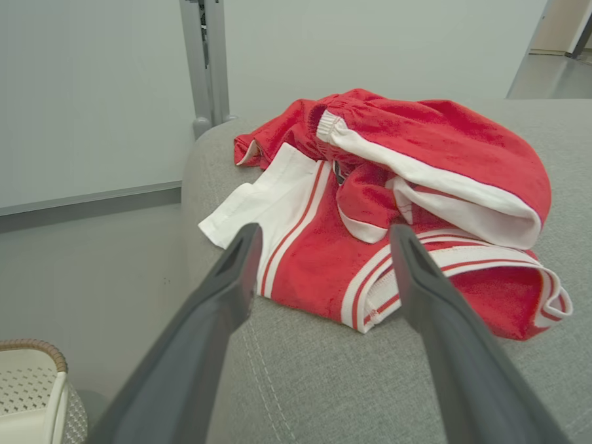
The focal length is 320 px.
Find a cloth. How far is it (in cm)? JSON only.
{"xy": [374, 161], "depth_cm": 22.6}
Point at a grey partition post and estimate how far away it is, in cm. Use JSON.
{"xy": [197, 69], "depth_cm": 66.5}
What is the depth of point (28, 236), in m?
0.70
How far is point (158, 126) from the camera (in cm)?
69.9
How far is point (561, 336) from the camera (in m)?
0.22
